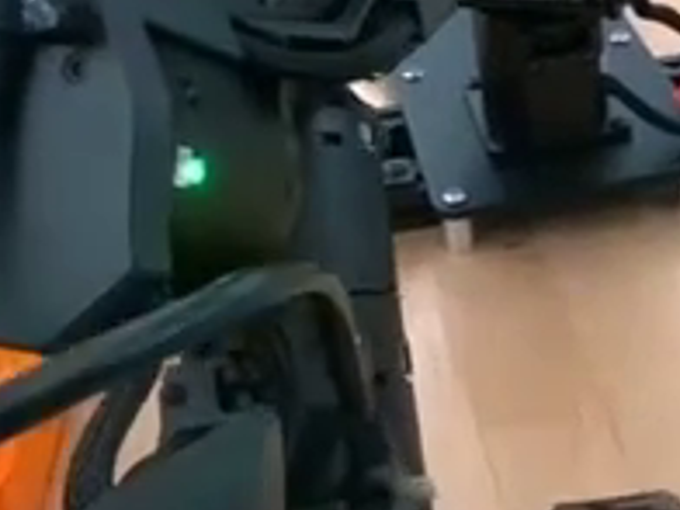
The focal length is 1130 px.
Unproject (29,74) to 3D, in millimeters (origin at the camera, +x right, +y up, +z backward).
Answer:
(-48, 28, -183)

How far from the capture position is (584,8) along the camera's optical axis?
44.5cm

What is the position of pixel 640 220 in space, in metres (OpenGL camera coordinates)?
(0.130, 0.015, -0.477)

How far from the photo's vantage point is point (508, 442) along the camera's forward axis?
394 millimetres

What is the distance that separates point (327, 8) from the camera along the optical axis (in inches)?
8.97

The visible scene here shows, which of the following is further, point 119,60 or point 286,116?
point 286,116

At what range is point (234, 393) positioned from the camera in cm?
23.0

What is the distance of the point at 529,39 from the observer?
45.9cm

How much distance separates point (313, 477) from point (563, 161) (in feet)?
0.962

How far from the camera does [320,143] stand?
0.233m

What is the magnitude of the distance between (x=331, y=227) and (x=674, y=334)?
22.6 cm

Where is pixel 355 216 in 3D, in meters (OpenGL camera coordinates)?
(0.004, 0.008, -0.251)

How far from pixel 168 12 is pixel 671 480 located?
25.3 cm

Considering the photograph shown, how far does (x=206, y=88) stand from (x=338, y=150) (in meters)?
0.048

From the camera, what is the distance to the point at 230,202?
0.200 metres

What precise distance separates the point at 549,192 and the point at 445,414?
113 millimetres

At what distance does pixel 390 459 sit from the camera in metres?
0.228

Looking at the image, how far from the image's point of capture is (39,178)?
177 mm

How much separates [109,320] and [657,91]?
388 mm
